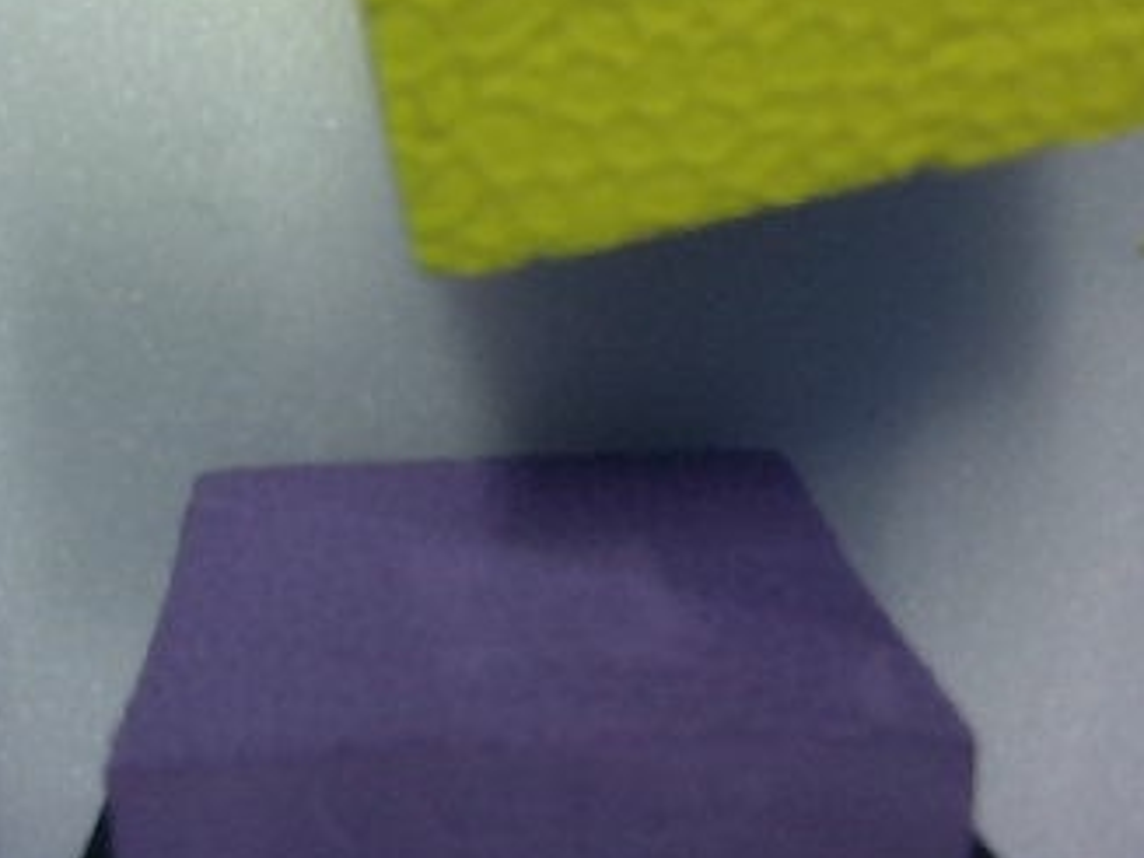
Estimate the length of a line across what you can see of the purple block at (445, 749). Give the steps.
Physical size ≈ 5.9 cm
Edges: (113, 749), (970, 749)
Size in the image = 970 − 113 = 857 px
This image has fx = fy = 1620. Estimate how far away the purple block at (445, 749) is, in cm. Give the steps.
Distance from the camera = focal length × physical size ÷ size in the image = 1620 × 5.9 ÷ 857 = 11.2 cm
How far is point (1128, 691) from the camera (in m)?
0.180
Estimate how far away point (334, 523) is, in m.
0.153
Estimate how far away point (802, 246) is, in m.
0.168
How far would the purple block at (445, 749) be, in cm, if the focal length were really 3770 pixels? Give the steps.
Distance from the camera = focal length × physical size ÷ size in the image = 3770 × 5.9 ÷ 857 = 26.0 cm
